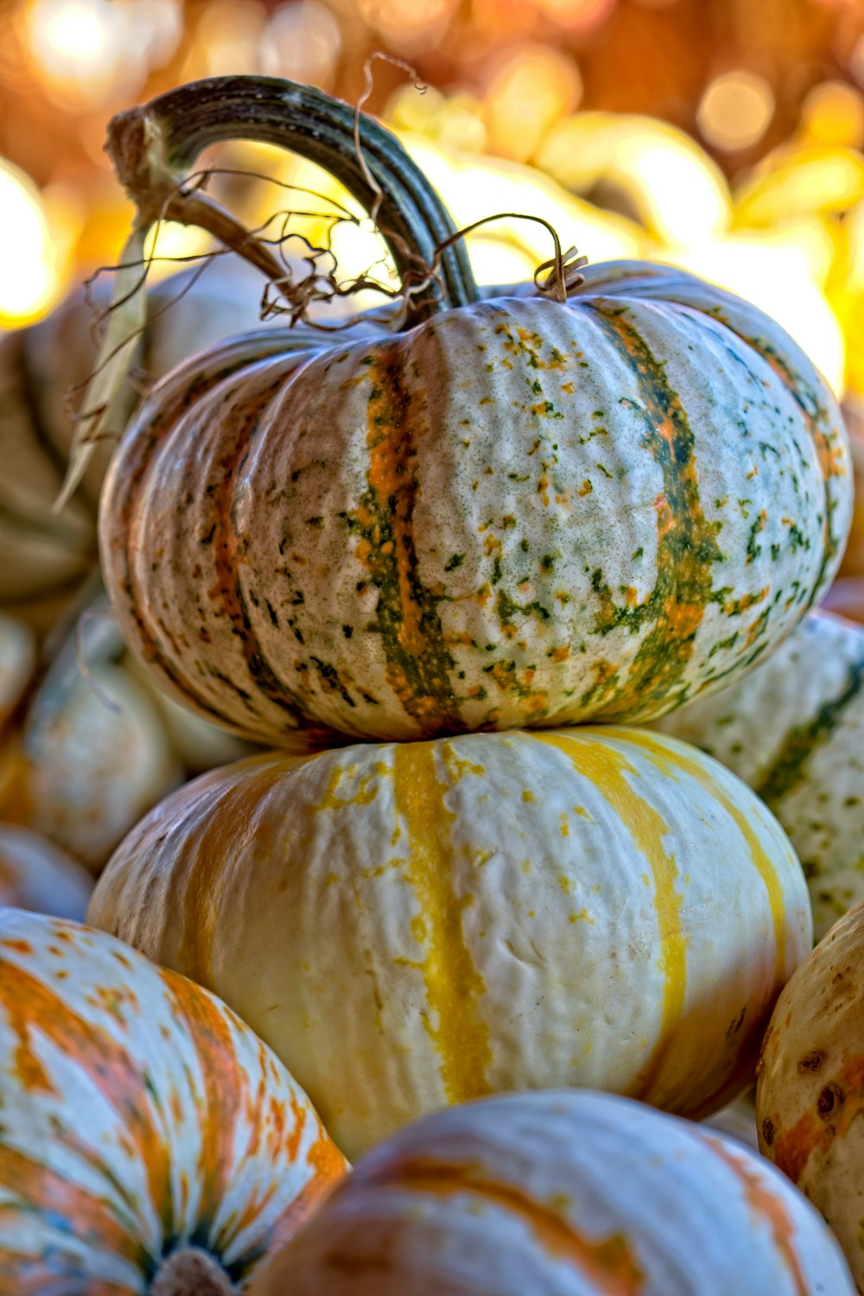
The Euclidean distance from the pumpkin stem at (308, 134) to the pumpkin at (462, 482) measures 84 mm.
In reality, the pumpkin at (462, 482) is 124 mm wide.
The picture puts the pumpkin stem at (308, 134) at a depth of 349 mm.
